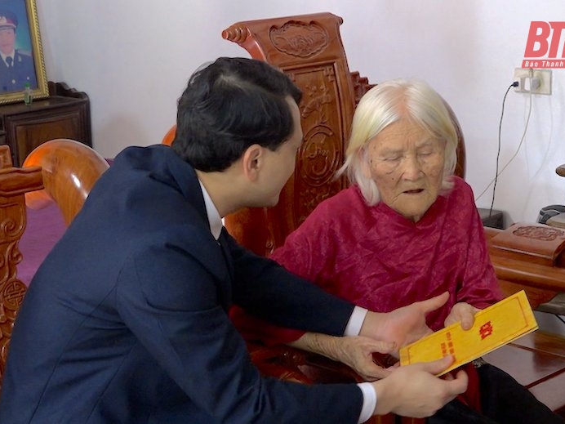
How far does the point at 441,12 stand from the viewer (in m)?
3.55

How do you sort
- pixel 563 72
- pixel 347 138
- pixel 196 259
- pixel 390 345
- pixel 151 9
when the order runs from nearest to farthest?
pixel 196 259, pixel 390 345, pixel 347 138, pixel 563 72, pixel 151 9

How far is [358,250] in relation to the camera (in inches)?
77.9

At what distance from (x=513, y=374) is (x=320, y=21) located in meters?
1.10

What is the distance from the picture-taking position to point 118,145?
5447 millimetres

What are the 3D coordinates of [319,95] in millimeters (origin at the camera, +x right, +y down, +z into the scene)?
(101, -317, 2369)

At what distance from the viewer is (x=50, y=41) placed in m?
5.68

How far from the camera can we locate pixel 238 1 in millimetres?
4443

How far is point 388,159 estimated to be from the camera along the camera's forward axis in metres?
1.92

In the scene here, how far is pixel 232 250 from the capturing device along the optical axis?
1814 mm

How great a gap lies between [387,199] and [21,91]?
13.1 ft

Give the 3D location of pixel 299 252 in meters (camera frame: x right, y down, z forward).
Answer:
(0.04, 0.09, 1.94)

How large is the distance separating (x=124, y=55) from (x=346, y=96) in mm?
3100

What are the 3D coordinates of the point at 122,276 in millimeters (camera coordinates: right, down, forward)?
(-240, 97, 1315)

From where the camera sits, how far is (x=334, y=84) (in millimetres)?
2402

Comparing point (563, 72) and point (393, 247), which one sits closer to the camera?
point (393, 247)

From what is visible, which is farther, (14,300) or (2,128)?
(2,128)

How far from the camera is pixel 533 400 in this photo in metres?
1.94

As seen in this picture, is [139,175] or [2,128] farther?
[2,128]

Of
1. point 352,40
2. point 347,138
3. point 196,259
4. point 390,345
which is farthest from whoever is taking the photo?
point 352,40

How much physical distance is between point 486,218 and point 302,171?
1324 mm

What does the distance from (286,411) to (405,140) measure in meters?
0.74

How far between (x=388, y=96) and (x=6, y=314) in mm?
938
